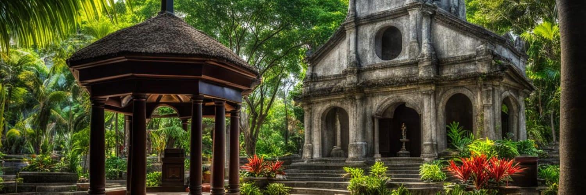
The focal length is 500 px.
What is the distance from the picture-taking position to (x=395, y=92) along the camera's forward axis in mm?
20875

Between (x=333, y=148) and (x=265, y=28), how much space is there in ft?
25.8

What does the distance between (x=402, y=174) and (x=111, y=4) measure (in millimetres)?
15072

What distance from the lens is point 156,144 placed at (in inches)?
1006

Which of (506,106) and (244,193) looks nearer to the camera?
(244,193)

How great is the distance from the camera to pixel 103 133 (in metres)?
7.81

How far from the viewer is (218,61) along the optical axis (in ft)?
24.6

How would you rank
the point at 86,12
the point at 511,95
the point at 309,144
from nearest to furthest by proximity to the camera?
the point at 86,12 < the point at 511,95 < the point at 309,144

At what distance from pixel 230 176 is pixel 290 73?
2553 cm

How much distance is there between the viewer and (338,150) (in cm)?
2386

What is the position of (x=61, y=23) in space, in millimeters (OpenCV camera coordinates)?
(-1922, -616, 4180)

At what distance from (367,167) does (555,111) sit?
1210 cm

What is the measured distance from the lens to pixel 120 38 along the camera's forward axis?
7.68 m

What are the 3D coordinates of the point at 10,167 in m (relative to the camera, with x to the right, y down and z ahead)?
(-13.16, 3.26, 23.39)

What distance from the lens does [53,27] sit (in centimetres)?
404

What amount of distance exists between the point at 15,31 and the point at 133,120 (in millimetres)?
3297

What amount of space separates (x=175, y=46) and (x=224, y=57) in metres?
0.73

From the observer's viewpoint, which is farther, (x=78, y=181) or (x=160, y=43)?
(x=78, y=181)

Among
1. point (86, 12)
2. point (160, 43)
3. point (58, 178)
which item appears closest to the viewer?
point (86, 12)

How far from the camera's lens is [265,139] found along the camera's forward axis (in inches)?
1633

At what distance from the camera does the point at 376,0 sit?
22312mm

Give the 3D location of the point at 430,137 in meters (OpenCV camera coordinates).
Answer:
(5.36, 1.58, 19.59)

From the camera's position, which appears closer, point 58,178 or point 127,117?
point 127,117
